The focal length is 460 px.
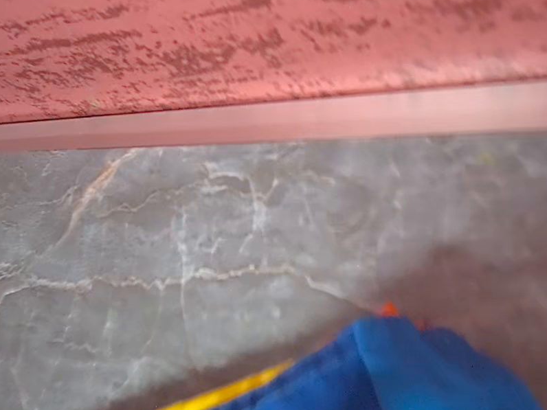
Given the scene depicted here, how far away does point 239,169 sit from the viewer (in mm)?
198

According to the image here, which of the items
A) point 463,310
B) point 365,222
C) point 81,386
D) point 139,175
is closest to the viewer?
point 463,310

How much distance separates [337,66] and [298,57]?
1.6 cm

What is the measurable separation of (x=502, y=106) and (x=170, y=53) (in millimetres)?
139

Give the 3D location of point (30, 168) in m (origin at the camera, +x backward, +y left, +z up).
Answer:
(-0.277, 0.127, 0.017)

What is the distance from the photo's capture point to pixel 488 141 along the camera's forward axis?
5.71 inches

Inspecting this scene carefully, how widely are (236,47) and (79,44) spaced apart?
3.10 inches

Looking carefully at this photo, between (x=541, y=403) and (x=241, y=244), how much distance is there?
0.114 m

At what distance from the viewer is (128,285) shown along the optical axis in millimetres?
204

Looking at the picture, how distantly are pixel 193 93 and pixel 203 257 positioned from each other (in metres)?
0.085

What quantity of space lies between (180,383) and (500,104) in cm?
14.5

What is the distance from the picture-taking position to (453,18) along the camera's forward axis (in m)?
0.144

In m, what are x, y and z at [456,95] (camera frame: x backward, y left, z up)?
(-0.158, -0.065, 0.036)

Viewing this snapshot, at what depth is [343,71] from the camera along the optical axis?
0.184 meters

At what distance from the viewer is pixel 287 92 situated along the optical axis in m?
0.210

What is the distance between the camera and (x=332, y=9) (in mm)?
159

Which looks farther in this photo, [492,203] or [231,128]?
[231,128]

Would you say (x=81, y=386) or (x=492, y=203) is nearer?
(x=492, y=203)

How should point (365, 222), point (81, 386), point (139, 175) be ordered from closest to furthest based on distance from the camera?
point (365, 222)
point (81, 386)
point (139, 175)

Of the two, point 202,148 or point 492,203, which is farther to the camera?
point 202,148

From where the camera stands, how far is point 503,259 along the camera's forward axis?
128mm

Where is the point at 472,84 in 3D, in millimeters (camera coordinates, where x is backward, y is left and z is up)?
(-157, -70, 40)

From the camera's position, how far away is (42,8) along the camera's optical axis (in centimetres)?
21.0
